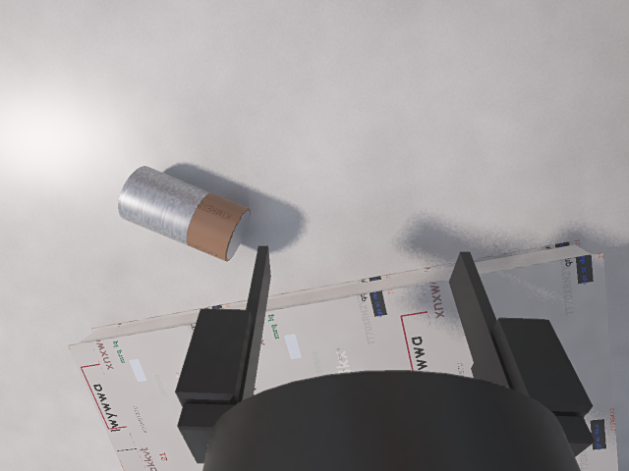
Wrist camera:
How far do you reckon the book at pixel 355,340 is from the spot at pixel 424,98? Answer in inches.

4.3 inches.

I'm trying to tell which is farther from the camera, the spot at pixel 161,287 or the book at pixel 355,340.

The spot at pixel 161,287.

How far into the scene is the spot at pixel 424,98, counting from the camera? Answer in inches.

6.3 inches.

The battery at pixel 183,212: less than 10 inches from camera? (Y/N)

Y.

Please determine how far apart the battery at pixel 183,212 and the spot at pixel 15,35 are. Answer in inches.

4.5 inches.

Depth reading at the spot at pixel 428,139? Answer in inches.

6.5 inches.

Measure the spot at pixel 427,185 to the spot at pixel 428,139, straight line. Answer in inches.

0.8 inches.

